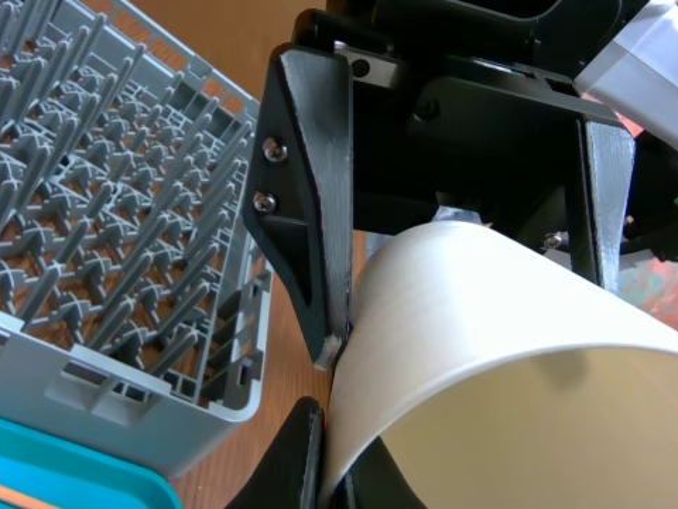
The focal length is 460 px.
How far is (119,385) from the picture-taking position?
0.967 ft

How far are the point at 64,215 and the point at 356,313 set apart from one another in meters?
0.402

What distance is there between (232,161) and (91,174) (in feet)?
0.638

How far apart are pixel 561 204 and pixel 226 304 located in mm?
374

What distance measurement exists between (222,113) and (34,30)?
23.5 centimetres

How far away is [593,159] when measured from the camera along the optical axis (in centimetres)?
13.9

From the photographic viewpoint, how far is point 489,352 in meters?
0.066

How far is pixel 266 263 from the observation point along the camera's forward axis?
0.450 m

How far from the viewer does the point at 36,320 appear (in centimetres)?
34.9

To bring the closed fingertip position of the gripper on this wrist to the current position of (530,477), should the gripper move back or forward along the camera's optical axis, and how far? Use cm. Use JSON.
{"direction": "forward", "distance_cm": 1.9}

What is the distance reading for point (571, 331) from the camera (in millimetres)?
66

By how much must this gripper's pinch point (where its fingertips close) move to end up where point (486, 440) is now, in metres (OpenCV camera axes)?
(0.042, 0.015, 0.026)

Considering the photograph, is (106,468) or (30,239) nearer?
(106,468)

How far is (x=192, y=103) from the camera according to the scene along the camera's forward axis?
0.635 m

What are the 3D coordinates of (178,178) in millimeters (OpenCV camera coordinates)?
(-196, -92, 556)

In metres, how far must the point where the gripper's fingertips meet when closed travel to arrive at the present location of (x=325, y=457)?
0.021

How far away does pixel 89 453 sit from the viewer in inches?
12.49

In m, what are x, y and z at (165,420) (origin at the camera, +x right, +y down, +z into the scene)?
(-0.119, 0.114, 0.310)

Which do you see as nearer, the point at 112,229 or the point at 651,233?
the point at 651,233

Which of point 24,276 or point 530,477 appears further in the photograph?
point 24,276

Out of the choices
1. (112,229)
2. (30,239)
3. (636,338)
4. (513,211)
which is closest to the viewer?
(636,338)

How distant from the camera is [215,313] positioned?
0.477m

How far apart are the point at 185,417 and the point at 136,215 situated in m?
0.256

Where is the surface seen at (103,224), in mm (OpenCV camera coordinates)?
(-232, -30, 446)

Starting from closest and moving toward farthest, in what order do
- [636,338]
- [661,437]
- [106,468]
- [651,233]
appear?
[636,338]
[661,437]
[106,468]
[651,233]

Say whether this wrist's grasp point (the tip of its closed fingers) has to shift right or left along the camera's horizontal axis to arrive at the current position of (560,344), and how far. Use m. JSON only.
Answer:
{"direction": "right", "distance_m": 0.033}

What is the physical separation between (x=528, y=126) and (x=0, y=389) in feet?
1.076
